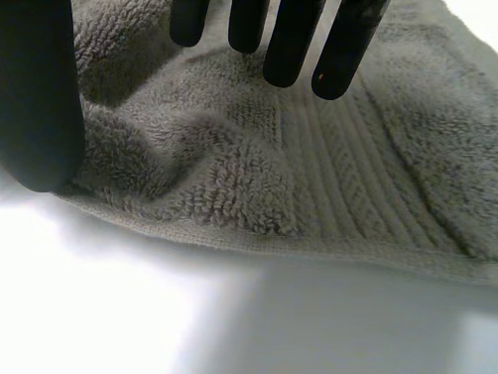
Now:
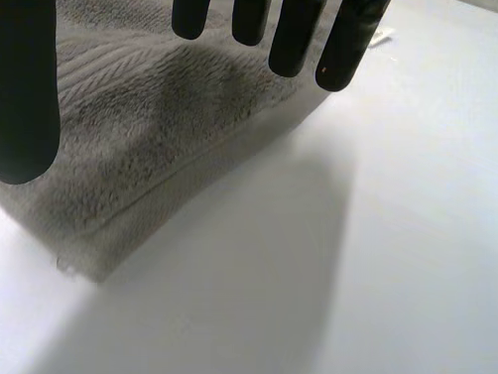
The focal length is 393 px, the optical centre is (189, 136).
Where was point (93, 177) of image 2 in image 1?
moved
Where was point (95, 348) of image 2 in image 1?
out of view
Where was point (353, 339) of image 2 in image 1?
out of view
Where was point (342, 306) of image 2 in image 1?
out of view
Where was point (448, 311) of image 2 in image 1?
out of view
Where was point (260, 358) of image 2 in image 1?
out of view
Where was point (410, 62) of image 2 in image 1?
out of view
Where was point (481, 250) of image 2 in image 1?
out of view
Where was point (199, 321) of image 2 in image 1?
out of view
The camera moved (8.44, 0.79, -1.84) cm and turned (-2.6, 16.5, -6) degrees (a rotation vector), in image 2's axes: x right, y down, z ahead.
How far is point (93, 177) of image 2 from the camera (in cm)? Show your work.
In image 1: it moved, so can't triangulate
Depth by eye ≈ 14.4 cm
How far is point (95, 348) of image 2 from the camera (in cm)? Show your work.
In image 1: out of view, so can't triangulate
Depth by eye ≈ 10.6 cm
